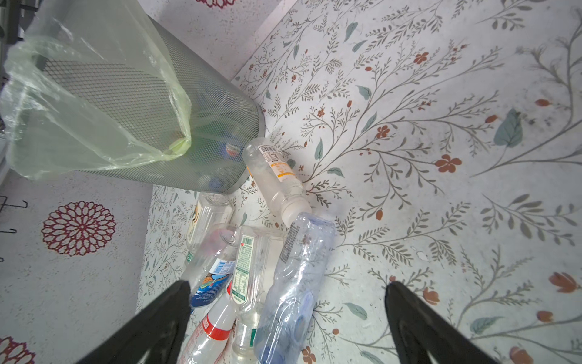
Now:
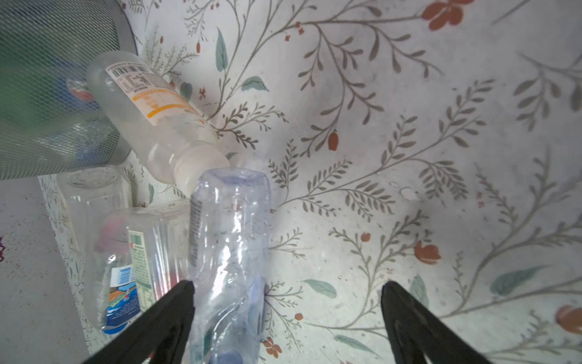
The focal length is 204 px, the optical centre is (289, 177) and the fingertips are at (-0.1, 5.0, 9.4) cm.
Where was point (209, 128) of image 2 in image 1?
[302, 188]
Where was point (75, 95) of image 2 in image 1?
[227, 152]
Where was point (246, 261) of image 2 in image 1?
[303, 281]
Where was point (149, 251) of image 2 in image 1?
[254, 251]
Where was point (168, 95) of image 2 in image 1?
[287, 166]
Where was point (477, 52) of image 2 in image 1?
[462, 188]
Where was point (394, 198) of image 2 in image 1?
[412, 257]
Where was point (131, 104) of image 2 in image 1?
[269, 168]
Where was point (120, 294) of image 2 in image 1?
[209, 281]
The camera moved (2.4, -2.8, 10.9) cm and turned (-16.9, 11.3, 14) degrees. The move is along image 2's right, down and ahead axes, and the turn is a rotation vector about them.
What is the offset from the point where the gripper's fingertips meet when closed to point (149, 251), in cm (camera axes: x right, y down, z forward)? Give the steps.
Match in image 1: (254, 251)
Lens distortion: small
With the camera's turn undone = (254, 251) rotated by (16.9, -11.3, -14) degrees = (226, 201)
Disparity in x = 226 - 149 = 77 px
Pixels from centre = 226 - 289 = -63 px
Depth = (focal length * move right - pixels from centre * move ahead) / disparity = (204 * 2.4 - (-63) * 10.9) / 77 = (489.6 - (-686.7)) / 77 = 1176.3 / 77 = 15.3 cm
Right of the camera ≈ -10.5 cm
Down from the camera ≈ 5.2 cm
From the fingertips = (right, down, depth) - fingertips = (-10.5, 5.2, 15.3) - (-0.1, 5.0, 9.4) = (-10.4, 0.2, 5.9) cm
Between the fingers? no
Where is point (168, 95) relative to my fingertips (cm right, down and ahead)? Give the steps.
Match in image 1: (287, 166)
Lens distortion: small
With the camera's turn undone = (287, 166) rotated by (16.9, -11.3, -14) degrees = (234, 108)
Disparity in x = 234 - 168 = 66 px
Pixels from centre = 234 - 289 = -55 px
Depth = (focal length * move right - pixels from centre * move ahead) / disparity = (204 * 2.4 - (-55) * 10.9) / 66 = (489.6 - (-599.5)) / 66 = 1089.1 / 66 = 16.5 cm
Right of the camera ≈ -9.8 cm
Down from the camera ≈ -6.3 cm
From the fingertips = (right, down, depth) - fingertips = (-9.8, -6.3, 16.5) - (-0.1, 5.0, 9.4) = (-9.7, -11.3, 7.1) cm
Between the fingers? no
